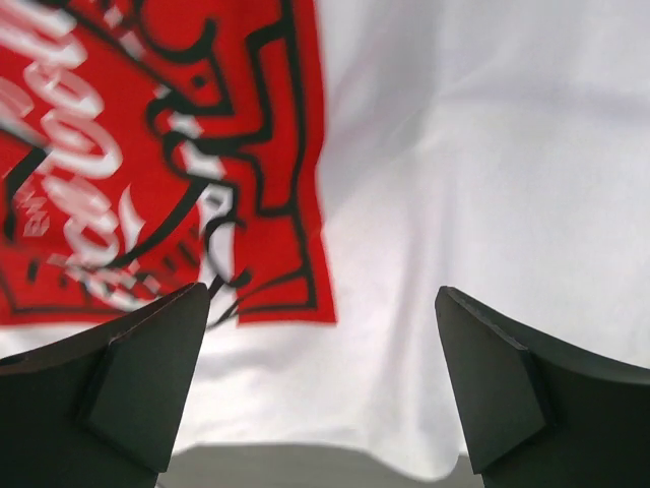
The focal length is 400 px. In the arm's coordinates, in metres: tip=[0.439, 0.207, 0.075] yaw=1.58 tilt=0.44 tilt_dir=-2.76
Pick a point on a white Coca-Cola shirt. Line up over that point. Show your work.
White Coca-Cola shirt: pixel (328, 162)
Going straight down, the gripper lands at: (340, 228)
Gap right in the picture: about -0.007 m
Gap up in the picture: about 0.033 m
Picture right, in the arm's axes = (cos(yaw), sin(yaw)) = (cos(1.58), sin(1.58)) = (-0.009, 1.000)
Picture up, in the arm's axes = (-sin(yaw), cos(yaw)) = (-1.000, -0.009)
Move = gap right * picture right + gap up * picture up = -0.007 * (-0.009, 1.000) + 0.033 * (-1.000, -0.009) = (-0.033, -0.007) m
New position = tip + move = (0.439, 0.207) + (-0.033, -0.007) = (0.406, 0.200) m
Length of the move = sqrt((-0.033)^2 + (-0.007)^2) = 0.034 m
Lined up before moving (within 0.02 m)? 0.034 >= 0.02, so no
